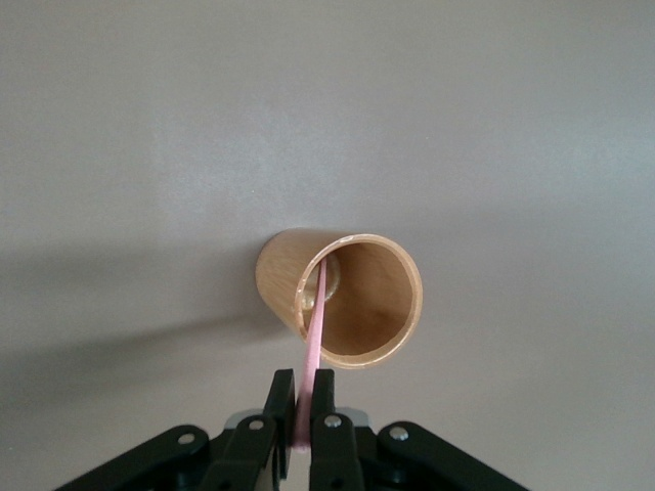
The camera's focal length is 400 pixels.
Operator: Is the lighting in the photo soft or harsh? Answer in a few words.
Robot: Soft, with diffuse shadows
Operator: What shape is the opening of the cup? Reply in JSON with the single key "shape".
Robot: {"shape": "round"}
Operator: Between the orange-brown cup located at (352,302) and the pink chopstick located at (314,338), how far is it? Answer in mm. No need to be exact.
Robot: ~122 mm
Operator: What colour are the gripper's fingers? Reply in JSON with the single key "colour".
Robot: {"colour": "black"}
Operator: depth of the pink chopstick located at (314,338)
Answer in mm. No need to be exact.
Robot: ~190 mm
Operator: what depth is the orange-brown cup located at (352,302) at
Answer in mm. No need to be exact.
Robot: ~309 mm
